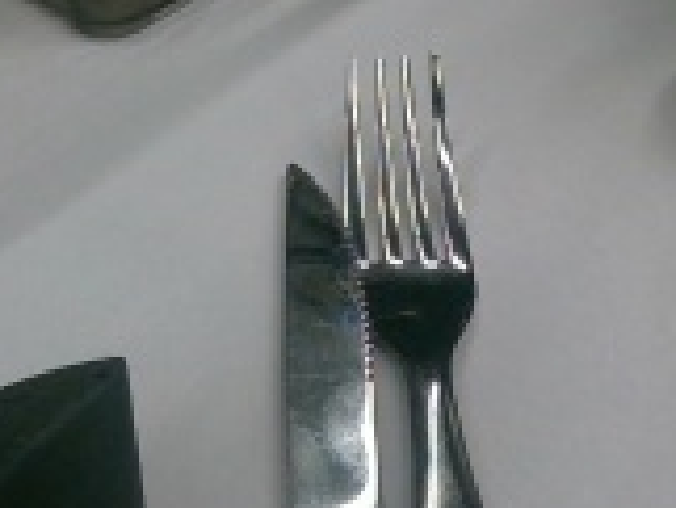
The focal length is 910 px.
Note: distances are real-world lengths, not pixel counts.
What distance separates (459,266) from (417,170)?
2.9cm

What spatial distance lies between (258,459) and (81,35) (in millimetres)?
121

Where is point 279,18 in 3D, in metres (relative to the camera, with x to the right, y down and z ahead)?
(-0.013, -0.057, 0.234)

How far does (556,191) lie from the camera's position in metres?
0.194

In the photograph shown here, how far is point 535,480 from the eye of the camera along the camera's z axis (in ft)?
0.483

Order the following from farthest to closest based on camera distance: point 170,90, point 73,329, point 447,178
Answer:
point 170,90 → point 447,178 → point 73,329

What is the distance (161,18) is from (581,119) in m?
0.103

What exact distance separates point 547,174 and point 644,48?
58mm

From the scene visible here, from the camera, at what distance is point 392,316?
16.6cm

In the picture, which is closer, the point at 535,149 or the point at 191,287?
the point at 191,287

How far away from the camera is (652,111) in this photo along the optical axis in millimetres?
212

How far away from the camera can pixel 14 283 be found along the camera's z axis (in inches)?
6.99

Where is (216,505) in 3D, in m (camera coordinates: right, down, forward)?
(-0.019, 0.040, 0.146)

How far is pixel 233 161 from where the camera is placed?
0.654 ft

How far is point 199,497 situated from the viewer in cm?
14.7

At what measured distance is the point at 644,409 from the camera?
156mm

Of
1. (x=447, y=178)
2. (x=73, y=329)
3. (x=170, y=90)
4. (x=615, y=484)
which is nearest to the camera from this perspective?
(x=615, y=484)

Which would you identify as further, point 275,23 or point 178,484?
point 275,23

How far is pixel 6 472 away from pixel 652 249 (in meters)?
0.142

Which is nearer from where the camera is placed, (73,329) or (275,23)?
(73,329)

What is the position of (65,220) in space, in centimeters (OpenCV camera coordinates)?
(-5.1, -0.6, 18.8)

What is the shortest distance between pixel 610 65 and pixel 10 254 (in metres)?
0.143

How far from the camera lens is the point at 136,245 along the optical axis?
18.4 cm
